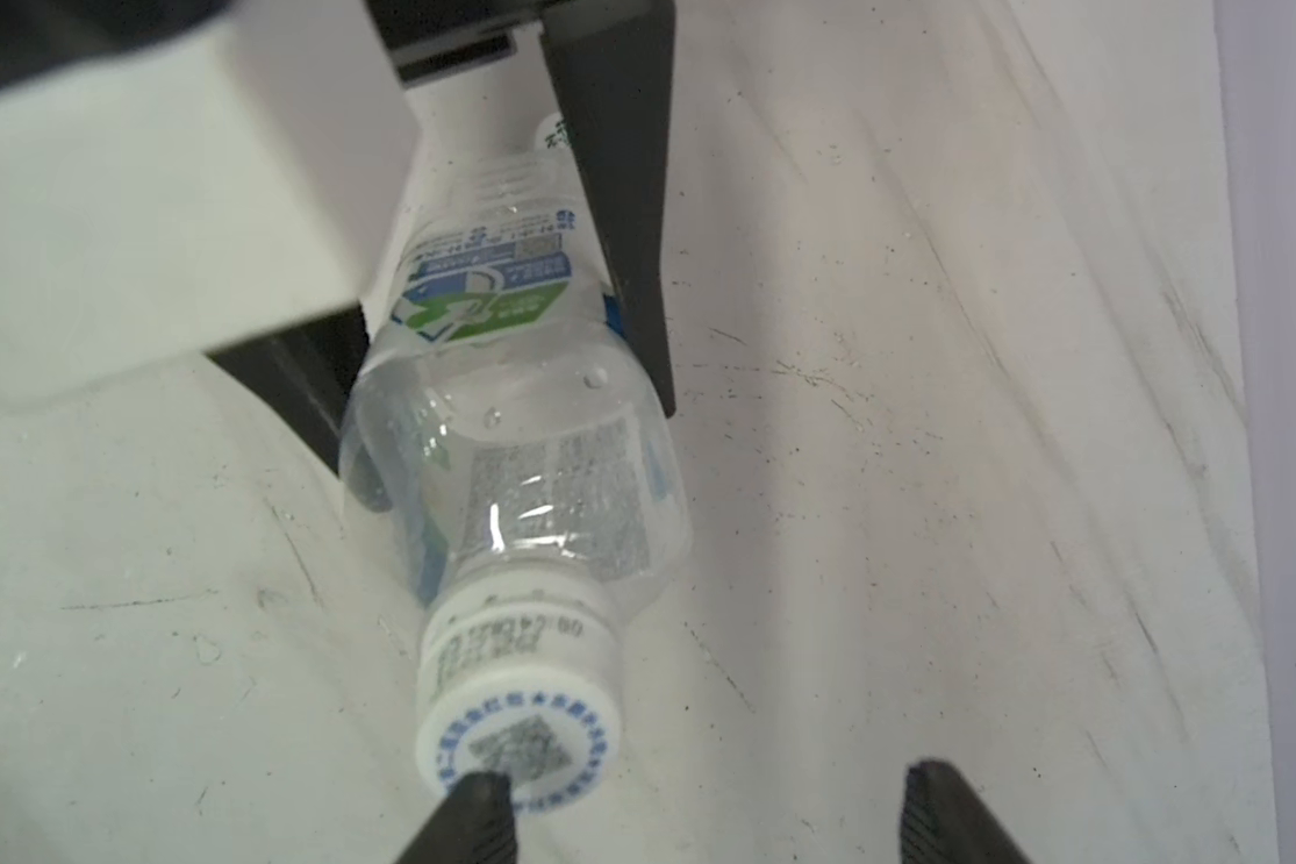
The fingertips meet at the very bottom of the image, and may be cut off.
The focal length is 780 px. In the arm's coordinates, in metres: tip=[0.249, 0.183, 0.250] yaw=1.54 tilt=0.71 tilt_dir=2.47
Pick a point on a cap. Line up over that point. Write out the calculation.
Cap: pixel (522, 720)
Spot straight below the gripper: (638, 743)
Error right in the image ≈ -0.017 m
Error up in the image ≈ 0.004 m
Image right, in the arm's axes = (cos(yaw), sin(yaw)) = (cos(1.54), sin(1.54)) = (0.031, 1.000)
Image up, in the arm's axes = (-sin(yaw), cos(yaw)) = (-1.000, 0.031)
Move = error right * image right + error up * image up = -0.017 * (0.031, 1.000) + 0.004 * (-1.000, 0.031) = (-0.005, -0.017) m
Target = tip + move = (0.249, 0.183) + (-0.005, -0.017) = (0.244, 0.166) m
Distance to move = sqrt((-0.005)^2 + (-0.017)^2) = 0.018 m
Lined up to begin with (within 0.02 m)? 0.018 < 0.02, so yes
